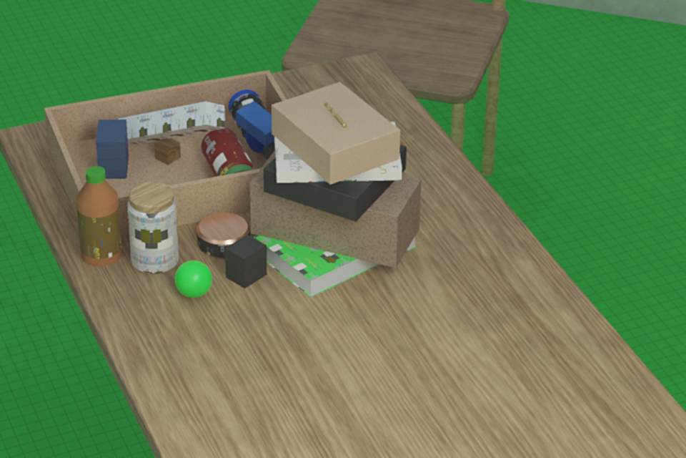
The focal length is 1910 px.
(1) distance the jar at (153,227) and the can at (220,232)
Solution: 0.13 meters.
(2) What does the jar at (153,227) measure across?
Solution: 0.07 meters.
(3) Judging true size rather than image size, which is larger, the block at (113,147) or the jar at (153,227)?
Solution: The jar.
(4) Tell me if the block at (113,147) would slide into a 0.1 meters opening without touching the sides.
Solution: Yep.
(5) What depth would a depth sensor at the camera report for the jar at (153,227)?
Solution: 2.93 meters.
